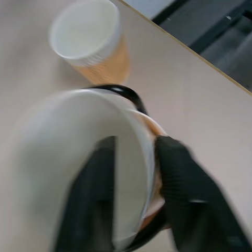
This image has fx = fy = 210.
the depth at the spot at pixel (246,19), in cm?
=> 92.3 cm
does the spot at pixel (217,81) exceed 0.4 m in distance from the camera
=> No
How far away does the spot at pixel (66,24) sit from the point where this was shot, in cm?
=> 22.4 cm
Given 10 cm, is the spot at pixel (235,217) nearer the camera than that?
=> Yes
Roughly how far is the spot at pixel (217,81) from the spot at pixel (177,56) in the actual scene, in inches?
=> 2.3 in
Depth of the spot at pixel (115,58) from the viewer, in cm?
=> 22.3 cm
